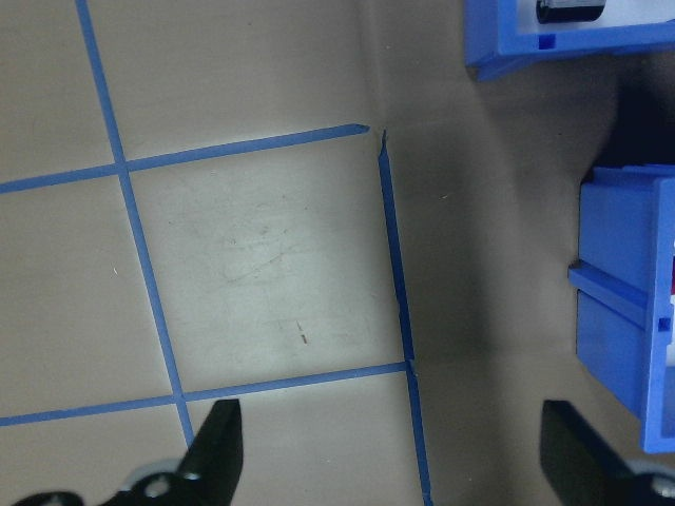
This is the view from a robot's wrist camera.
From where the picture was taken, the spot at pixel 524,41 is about two hundred ninety-five millimetres away.
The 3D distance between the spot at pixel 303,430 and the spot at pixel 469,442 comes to one hundred seventy-five millimetres.
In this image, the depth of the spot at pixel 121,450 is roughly five hundred twenty millimetres.
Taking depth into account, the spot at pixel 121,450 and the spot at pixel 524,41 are five hundred thirty-four millimetres apart.
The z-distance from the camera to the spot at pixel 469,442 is five hundred thirteen millimetres.
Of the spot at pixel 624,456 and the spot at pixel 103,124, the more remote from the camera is the spot at pixel 624,456.
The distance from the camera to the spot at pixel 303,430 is five hundred twelve millimetres.
